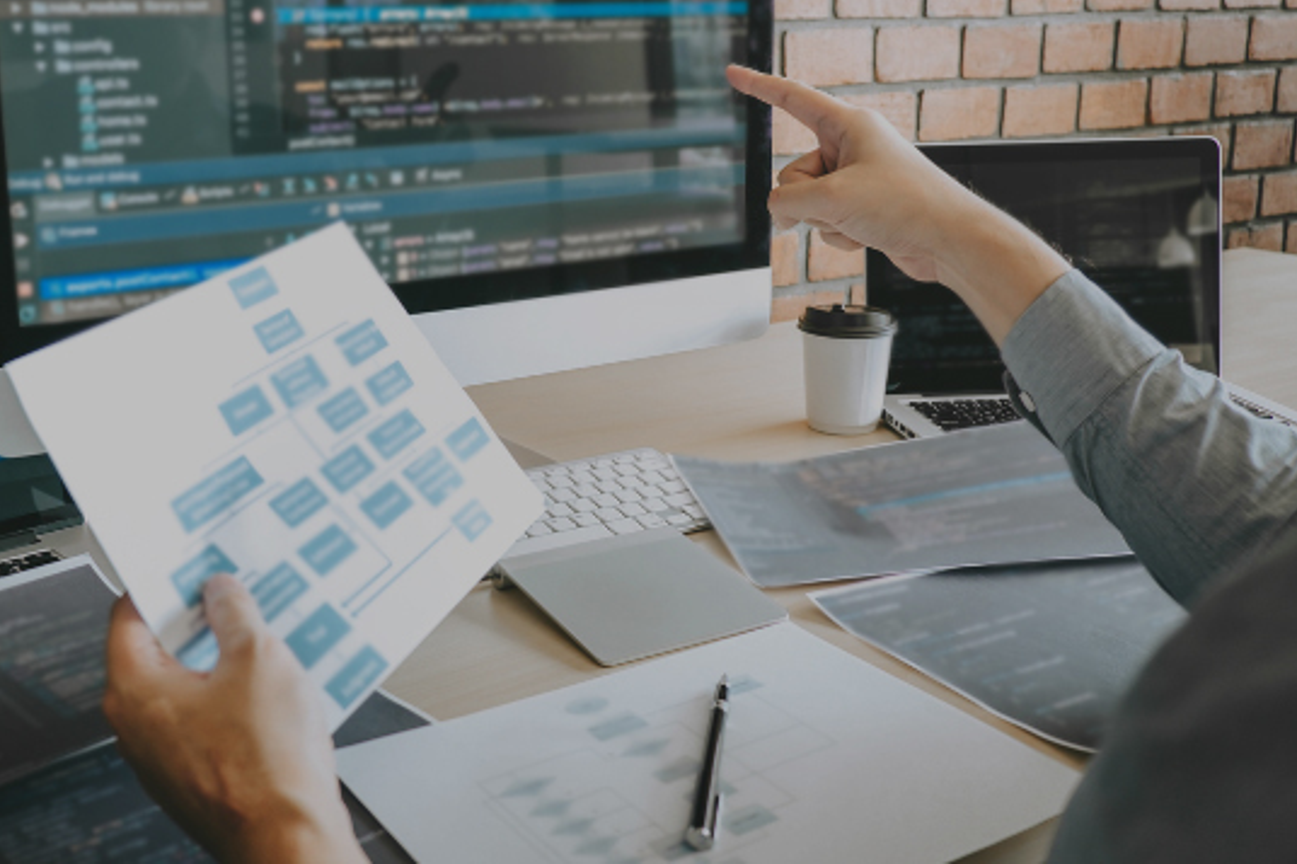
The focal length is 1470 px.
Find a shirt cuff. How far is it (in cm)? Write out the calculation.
Location: (1075, 352)
Edges: (1044, 424), (1102, 291)
Apparent span = √((1102 - 1044)² + (424 - 291)²) = 145 px
Physical span ≈ 9.3 cm
Depth = focal length × physical span / apparent span = 1470 × 9.3 / 145 = 94.3 cm
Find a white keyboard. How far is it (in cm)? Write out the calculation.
Location: (608, 499)
Edges: (514, 543), (688, 490)
Apparent span = √((688 - 514)² + (543 - 490)²) = 182 px
Physical span ≈ 13.7 cm
Depth = focal length × physical span / apparent span = 1470 × 13.7 / 182 = 110.7 cm
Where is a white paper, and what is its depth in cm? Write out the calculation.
Location: (284, 458)
Edges: (52, 347), (492, 565)
Apparent span = √((492 - 52)² + (565 - 347)²) = 491 px
Physical span ≈ 26.4 cm
Depth = focal length × physical span / apparent span = 1470 × 26.4 / 491 = 79.0 cm
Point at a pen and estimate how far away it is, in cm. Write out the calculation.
Location: (710, 775)
Edges: (700, 850), (724, 676)
Apparent span = √((724 - 700)² + (850 - 676)²) = 176 px
Physical span ≈ 8.7 cm
Depth = focal length × physical span / apparent span = 1470 × 8.7 / 176 = 72.7 cm
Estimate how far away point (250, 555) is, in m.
0.756
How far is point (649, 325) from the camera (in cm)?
115.2
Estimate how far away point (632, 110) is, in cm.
111.1
